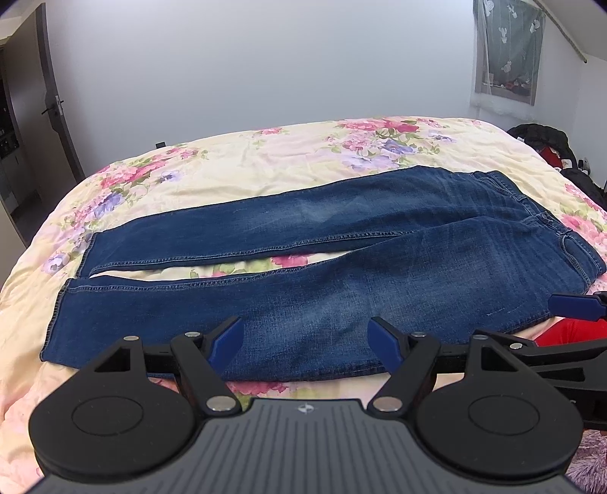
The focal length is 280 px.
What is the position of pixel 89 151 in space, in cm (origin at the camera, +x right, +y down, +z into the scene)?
(-180.7, -85.4, 175.1)

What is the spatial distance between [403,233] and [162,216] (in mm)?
473

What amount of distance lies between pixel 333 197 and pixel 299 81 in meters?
1.54

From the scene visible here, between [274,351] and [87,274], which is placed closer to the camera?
[274,351]

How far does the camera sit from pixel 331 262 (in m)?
0.39

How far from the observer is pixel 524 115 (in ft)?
6.05

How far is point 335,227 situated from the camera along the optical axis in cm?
45.8

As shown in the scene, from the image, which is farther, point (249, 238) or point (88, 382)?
point (249, 238)

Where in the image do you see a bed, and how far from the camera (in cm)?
(266, 152), 75.8 cm

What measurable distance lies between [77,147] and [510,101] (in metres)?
3.81

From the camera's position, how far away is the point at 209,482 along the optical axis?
36mm

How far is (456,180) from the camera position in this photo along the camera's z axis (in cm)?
53.5

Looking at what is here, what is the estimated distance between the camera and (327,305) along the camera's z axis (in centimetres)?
34.5

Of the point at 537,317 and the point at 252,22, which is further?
the point at 252,22

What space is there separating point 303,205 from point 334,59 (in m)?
1.61

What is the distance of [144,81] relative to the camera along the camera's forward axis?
151.9 cm

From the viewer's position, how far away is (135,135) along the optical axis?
1.77 meters

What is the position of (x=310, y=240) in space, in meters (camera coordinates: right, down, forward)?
(0.009, -0.021, 0.454)
